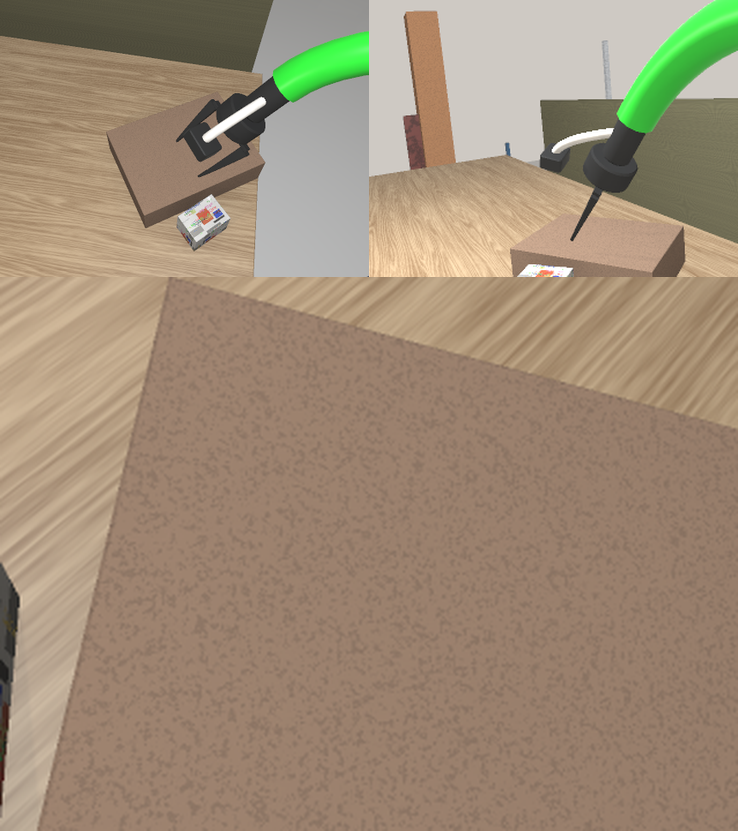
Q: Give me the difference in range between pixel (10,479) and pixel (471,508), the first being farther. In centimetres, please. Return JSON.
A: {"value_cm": 4.6}
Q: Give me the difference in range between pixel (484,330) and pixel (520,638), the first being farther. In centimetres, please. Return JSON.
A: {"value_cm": 10.2}
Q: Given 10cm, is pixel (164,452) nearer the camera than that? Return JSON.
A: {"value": false}
